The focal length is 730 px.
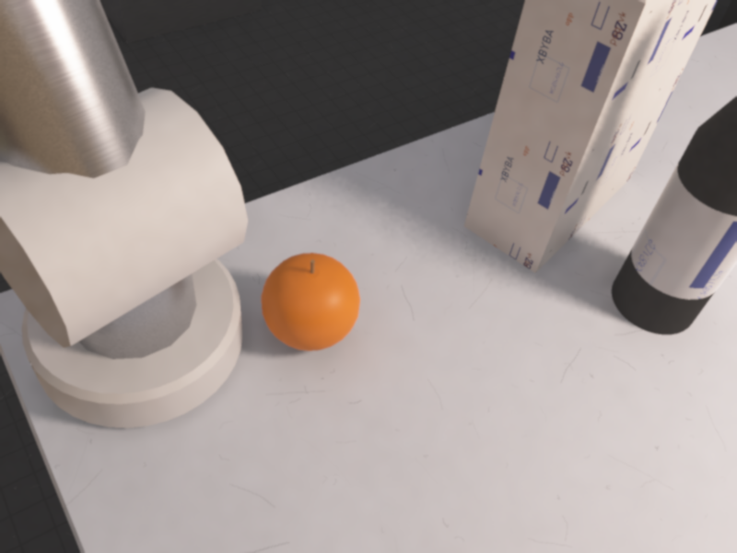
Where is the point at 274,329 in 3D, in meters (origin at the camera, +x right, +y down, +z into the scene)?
(-0.057, 0.032, 0.439)

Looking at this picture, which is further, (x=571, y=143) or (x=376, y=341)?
(x=376, y=341)

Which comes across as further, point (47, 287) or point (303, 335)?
point (303, 335)

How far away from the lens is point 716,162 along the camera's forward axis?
1.312 feet

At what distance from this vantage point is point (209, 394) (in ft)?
1.416

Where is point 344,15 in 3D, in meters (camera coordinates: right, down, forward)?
(-0.078, -0.834, 2.320)

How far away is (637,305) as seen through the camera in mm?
492

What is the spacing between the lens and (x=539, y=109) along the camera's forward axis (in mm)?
444

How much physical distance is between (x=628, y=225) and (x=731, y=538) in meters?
0.245

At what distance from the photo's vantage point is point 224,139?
74.16 inches

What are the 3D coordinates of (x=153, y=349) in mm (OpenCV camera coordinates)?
(-122, 41, 411)

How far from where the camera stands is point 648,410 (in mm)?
459

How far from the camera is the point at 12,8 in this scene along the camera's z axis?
0.951 ft

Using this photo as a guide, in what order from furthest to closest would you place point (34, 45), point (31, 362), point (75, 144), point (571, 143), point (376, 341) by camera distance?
1. point (376, 341)
2. point (571, 143)
3. point (31, 362)
4. point (75, 144)
5. point (34, 45)

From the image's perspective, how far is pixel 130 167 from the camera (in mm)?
336

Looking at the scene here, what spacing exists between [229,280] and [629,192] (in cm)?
33.8

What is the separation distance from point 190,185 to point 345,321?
13.3cm

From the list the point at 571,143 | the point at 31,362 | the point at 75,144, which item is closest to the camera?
the point at 75,144

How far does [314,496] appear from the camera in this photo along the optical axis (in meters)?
0.404

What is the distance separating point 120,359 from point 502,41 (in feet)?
6.993

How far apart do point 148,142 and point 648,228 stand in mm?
311

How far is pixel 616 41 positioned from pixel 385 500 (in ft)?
0.915
